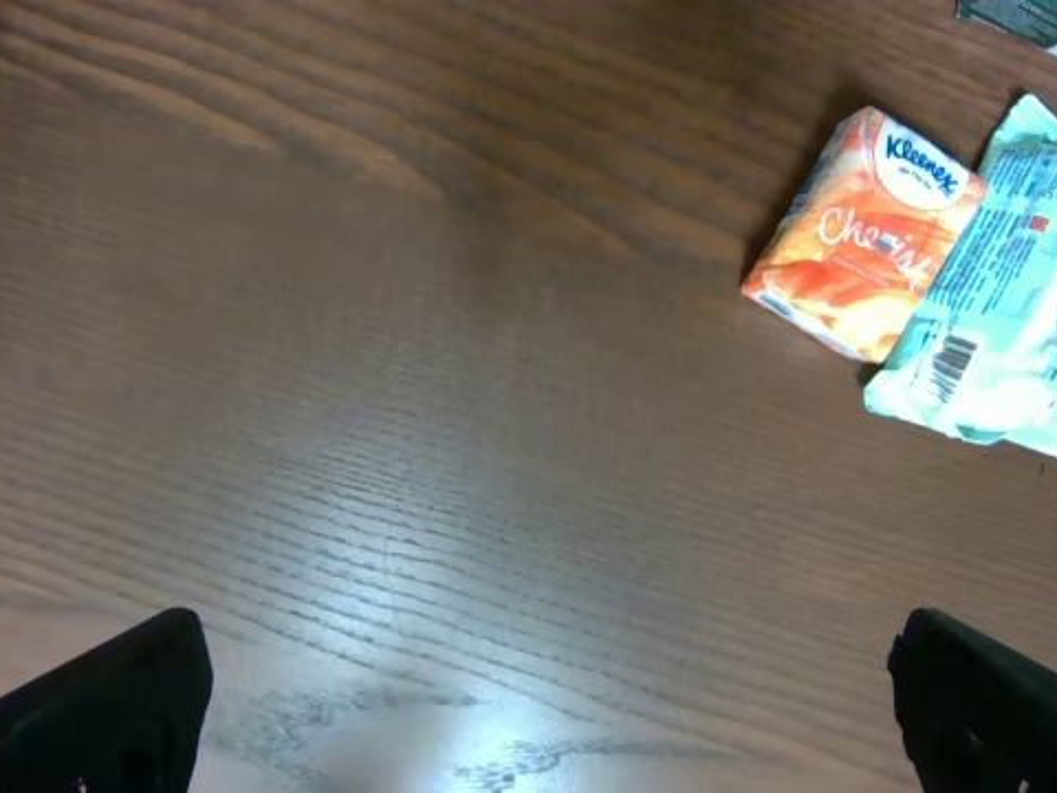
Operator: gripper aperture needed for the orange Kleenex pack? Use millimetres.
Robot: approximately 53 mm
